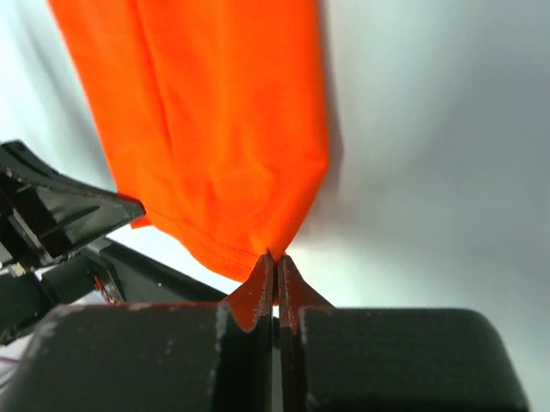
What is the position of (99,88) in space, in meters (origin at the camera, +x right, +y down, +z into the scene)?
(-0.137, -0.093, 0.256)

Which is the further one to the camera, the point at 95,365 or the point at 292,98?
the point at 292,98

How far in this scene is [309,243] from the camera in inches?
8.21

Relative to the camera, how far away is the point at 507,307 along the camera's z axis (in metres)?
0.143

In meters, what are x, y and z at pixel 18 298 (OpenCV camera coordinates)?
(-0.341, 0.119, 0.438)

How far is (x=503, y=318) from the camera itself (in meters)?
0.147

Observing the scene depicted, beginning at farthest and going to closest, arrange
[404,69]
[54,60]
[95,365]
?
[54,60]
[404,69]
[95,365]

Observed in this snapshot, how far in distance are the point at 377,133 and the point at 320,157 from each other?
30 mm

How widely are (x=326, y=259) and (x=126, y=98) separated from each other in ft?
0.605

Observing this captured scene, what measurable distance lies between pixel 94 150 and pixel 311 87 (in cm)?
30.4

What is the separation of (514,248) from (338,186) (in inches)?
3.15

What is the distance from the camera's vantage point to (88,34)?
236 millimetres

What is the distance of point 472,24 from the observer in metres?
0.105

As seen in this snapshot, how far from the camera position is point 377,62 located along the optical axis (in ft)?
0.425

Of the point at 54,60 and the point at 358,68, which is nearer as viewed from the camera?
the point at 358,68

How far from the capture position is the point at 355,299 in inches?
8.11

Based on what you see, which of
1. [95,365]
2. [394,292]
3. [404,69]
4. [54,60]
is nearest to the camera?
[95,365]

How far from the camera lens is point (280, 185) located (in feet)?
0.575

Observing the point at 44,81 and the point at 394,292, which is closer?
the point at 394,292

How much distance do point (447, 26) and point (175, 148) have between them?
0.175 meters

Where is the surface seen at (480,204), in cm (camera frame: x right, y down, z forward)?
(8.1, -0.2, 13.0)

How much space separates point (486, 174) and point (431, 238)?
0.128 feet

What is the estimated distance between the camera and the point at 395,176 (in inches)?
5.84
